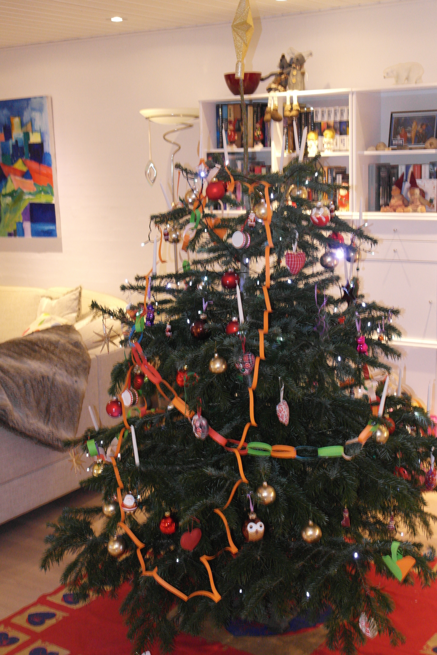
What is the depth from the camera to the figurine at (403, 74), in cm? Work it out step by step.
Edge pixels: (383, 74), (423, 72)
Physical size across the line of sight ≈ 18.9 cm
Size in the image = √((423 − 383)² + (74 − 72)²) = 40 px
Focal length ≈ 960 px
Distance from the camera = focal length × physical size ÷ size in the image = 960 × 18.9 ÷ 40 = 453.6 cm
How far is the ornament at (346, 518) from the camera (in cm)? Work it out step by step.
Edge pixels: (345, 506), (346, 527)
Physical size across the line of sight ≈ 6.9 cm
Size in the image = √((346 − 345)² + (527 − 506)²) = 21 px
Distance from the camera = focal length × physical size ÷ size in the image = 960 × 6.9 ÷ 21 = 315.4 cm
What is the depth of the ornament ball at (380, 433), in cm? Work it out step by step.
Edge pixels: (381, 424), (381, 444)
Physical size across the line of sight ≈ 6.6 cm
Size in the image = 444 − 424 = 20 px
Distance from the camera = focal length × physical size ÷ size in the image = 960 × 6.6 ÷ 20 = 316.8 cm
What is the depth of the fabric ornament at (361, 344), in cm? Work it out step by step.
Edge pixels: (362, 335), (362, 353)
Physical size across the line of sight ≈ 5.9 cm
Size in the image = 353 − 335 = 18 px
Distance from the camera = focal length × physical size ÷ size in the image = 960 × 5.9 ÷ 18 = 314.7 cm
